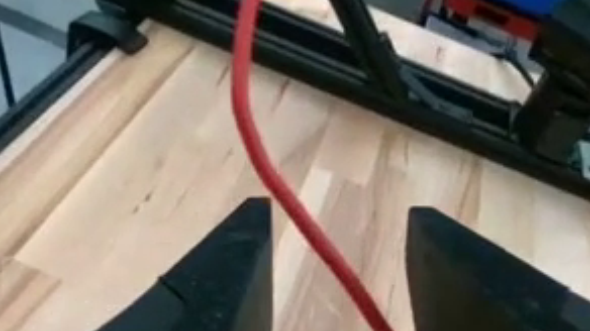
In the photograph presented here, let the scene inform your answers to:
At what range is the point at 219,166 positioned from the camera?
45.8 cm

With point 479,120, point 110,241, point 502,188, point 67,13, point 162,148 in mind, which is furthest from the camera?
point 67,13

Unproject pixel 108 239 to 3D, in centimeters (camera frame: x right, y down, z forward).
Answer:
(-11.1, 4.3, 38.8)

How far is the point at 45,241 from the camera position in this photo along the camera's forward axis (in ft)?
1.225

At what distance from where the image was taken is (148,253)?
38.9 cm

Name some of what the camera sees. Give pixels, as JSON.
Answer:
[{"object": "red cord", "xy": [253, 144]}]

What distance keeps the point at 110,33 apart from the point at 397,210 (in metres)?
0.266

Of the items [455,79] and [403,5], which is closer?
[455,79]

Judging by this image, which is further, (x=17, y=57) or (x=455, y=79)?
(x=17, y=57)

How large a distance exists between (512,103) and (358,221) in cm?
22.0

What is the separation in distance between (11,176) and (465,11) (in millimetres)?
1848

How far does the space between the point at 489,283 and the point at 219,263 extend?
0.104 feet

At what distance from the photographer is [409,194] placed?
49.5 cm

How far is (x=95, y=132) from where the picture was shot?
1.467 ft

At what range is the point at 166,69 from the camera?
1.707ft

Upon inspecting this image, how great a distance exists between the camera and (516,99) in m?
0.641

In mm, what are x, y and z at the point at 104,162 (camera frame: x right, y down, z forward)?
(-126, -2, 430)

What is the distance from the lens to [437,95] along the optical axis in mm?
590
